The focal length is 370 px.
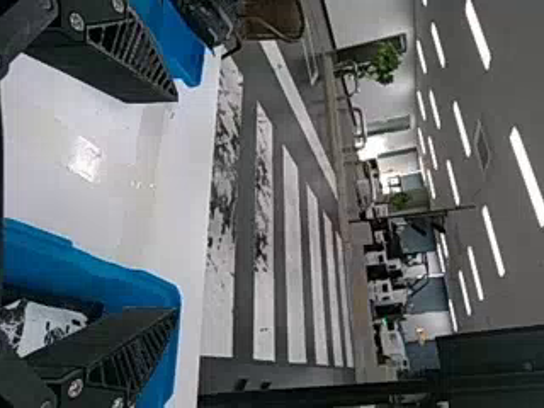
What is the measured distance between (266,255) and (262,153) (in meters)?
0.954

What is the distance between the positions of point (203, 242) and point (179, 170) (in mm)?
134

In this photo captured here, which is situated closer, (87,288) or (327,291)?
(87,288)

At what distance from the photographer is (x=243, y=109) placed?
3.181m

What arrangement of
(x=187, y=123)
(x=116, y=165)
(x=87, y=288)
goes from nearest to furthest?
(x=87, y=288), (x=116, y=165), (x=187, y=123)

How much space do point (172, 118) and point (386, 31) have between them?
9.168 meters

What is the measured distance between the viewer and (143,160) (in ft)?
1.833

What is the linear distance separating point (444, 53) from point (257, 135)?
621.1cm

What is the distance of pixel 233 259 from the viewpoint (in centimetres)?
251.6

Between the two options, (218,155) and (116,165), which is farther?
(218,155)

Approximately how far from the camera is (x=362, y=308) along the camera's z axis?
7.095 metres

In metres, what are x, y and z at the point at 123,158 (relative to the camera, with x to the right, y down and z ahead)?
(-0.198, -0.061, 0.519)

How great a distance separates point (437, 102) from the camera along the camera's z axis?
7919 mm

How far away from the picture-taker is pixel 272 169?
3.655m

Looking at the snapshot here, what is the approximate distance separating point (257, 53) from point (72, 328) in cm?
387.3

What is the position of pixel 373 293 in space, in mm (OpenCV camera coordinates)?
(2589, 2282, 9213)

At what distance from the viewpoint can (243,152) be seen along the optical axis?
3017mm

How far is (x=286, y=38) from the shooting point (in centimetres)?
207.2

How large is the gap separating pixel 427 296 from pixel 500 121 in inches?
290.37

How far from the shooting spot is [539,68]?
3.459m

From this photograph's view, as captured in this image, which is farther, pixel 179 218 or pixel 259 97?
pixel 259 97

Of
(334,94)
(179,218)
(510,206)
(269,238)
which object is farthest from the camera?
(334,94)

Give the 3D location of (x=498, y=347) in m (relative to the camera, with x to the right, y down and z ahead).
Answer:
(0.893, 0.568, 1.361)
